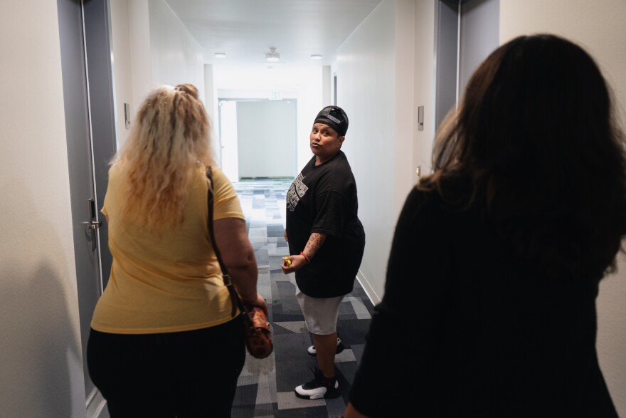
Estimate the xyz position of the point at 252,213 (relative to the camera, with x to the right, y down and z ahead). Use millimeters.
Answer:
(-1000, 71, 8047)

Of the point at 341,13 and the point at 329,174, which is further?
the point at 341,13

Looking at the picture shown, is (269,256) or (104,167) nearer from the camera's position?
(104,167)

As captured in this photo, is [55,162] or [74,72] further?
[74,72]

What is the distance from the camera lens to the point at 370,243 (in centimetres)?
419

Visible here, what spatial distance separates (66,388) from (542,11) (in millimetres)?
2115

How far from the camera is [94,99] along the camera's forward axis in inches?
94.6

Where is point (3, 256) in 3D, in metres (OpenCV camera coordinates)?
(-0.82, 0.13, 1.29)

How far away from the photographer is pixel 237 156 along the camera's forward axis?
13.0 meters

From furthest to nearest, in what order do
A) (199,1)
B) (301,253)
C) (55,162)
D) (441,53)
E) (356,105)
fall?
(356,105), (199,1), (441,53), (301,253), (55,162)

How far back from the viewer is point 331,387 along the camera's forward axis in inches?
96.1

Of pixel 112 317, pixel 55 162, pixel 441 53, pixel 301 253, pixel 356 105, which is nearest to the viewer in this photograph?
pixel 112 317

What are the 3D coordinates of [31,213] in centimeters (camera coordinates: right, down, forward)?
(-85, 1, 146)

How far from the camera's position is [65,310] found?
5.62ft

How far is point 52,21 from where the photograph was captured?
1.66 meters

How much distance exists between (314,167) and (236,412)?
1.22 meters

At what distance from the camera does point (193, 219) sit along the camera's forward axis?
4.15 feet

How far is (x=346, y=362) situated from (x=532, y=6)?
6.68ft

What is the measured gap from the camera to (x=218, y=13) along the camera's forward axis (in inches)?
162

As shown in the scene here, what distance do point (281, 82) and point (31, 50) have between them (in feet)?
30.0

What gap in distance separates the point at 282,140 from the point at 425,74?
10618 mm

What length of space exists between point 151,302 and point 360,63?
369cm

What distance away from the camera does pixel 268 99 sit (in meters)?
12.4
